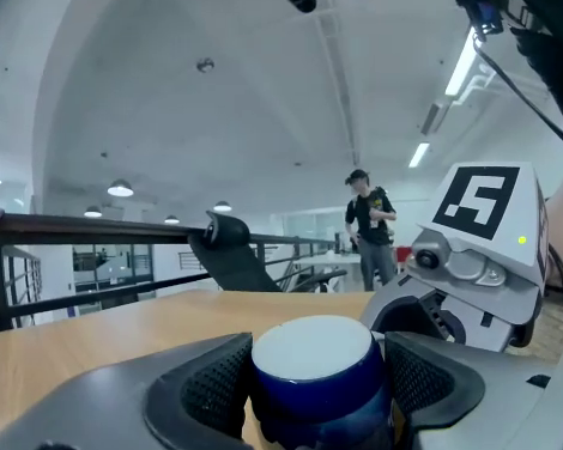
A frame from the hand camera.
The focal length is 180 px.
Where along the depth axis is the person located at column 371, row 230, counting from the camera? Report lengths in metres. Answer: It's roughly 1.77 meters from the lens.
Estimate depth: the point at column 174, row 121. Report lengths in metres. Answer: The point at column 174, row 121 sits about 2.91 meters away.
Judging by depth only, is the point at column 179, row 324 nearer to the viewer than the point at column 244, row 147? Answer: Yes
does the camera sit more than 7 meters from the point at column 399, row 108 Answer: No
In this image, which is closer: the point at column 367, row 102 or the point at column 267, row 184? Answer: The point at column 367, row 102, by the look of it.
In this picture, how far from the camera is the point at column 406, row 207? Report lengths in metres. Answer: Looks like 4.45 meters.
How distant is the person located at column 371, row 230 from the point at column 406, row 207? Report lengths in metres. Answer: I'd say 3.79 meters.
